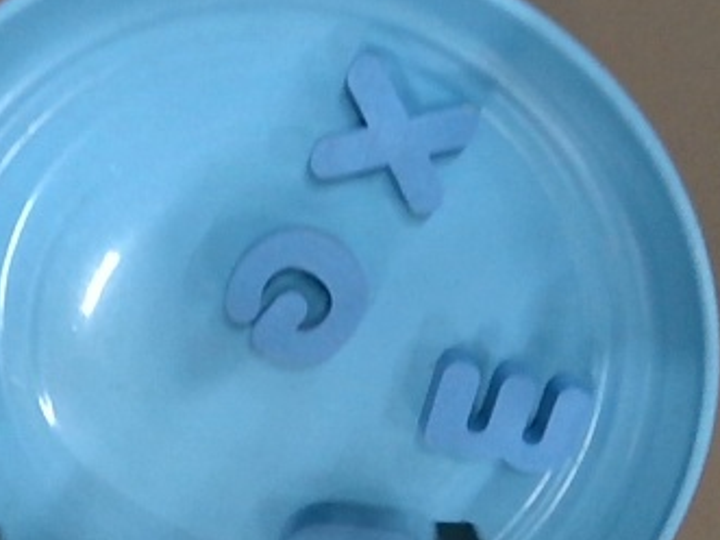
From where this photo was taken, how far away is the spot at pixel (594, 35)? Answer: approx. 19.6 cm
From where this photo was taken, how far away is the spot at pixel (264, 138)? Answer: approx. 18.8 cm
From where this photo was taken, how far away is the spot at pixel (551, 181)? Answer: approx. 19.1 cm
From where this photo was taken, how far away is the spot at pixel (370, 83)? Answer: approx. 18.0 cm
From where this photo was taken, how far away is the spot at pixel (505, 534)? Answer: approx. 21.1 cm
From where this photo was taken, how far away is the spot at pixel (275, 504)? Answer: approx. 21.3 cm
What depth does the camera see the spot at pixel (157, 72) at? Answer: approx. 18.1 cm
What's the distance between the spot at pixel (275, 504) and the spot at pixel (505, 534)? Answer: approx. 5.7 cm
